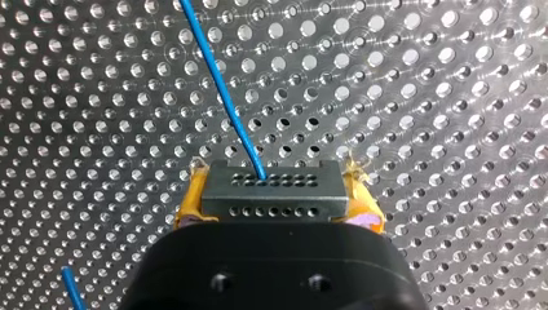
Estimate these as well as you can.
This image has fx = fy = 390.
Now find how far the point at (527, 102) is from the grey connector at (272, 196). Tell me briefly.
They're about 19 cm apart.
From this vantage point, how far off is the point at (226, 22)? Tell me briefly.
24 cm, roughly.
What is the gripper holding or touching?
It seems to be holding a dark grey block with rows of small holes between its two orange-yellow fingertips.
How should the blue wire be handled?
Move it gently and avoid tugging or bending it sharply, so it isn't damaged or pulled loose.
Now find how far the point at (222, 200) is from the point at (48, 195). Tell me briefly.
It comes to 28 cm.
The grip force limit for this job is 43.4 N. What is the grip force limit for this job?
43.4 N
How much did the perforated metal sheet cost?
I can't tell its price from a photo.
